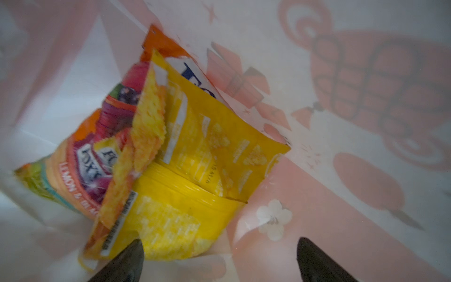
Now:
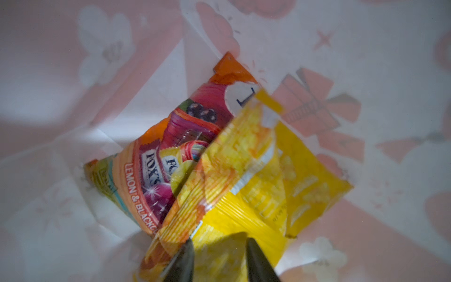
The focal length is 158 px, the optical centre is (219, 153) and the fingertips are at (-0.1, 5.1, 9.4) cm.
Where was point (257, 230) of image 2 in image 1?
[195, 195]
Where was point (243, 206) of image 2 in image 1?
[177, 173]
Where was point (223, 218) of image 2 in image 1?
[158, 187]
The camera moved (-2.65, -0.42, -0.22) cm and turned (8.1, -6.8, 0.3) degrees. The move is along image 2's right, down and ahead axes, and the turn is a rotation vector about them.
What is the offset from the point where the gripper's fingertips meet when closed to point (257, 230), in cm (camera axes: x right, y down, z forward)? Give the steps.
In image 1: (195, 195)
Lens distortion: small
Corrected for the turn = (195, 195) rotated by (-8.1, 6.8, -0.3) degrees = (214, 219)
Shift in x = 214 - 257 = -43 px
Pixels from centre = 214 - 219 = -5 px
Depth = (focal length × move right - pixels from centre × move ahead) / shift = (158 × (-2.65) - (-5) × (-0.22)) / (-43) = (-418.7 - 1.1) / (-43) = -419.8 / (-43) = 9.8 cm
Right of the camera ≈ 2.4 cm
Down from the camera ≈ 4.4 cm
From the fingertips = (right, down, depth) - fingertips = (2.4, 4.4, 9.8) - (-0.1, 5.1, 9.4) = (2.5, -0.7, 0.4) cm
If I closed now, would that point be between the fingertips? maybe
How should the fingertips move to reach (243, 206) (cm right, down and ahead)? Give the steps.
In image 1: (177, 173)
Lens distortion: small
Corrected for the turn = (177, 173) rotated by (-8.1, 6.8, -0.3) degrees = (196, 196)
Shift in x = 196 - 243 = -47 px
Pixels from centre = 196 - 219 = -23 px
Depth = (focal length × move right - pixels from centre × move ahead) / shift = (158 × (-2.65) - (-23) × (-0.22)) / (-47) = (-418.7 - 5.06) / (-47) = -423.76 / (-47) = 9.0 cm
Right of the camera ≈ 1.4 cm
Down from the camera ≈ 2.8 cm
From the fingertips = (right, down, depth) - fingertips = (1.4, 2.8, 9.0) - (-0.1, 5.1, 9.4) = (1.5, -2.3, -0.4) cm
If I closed now, would that point be between the fingertips? no
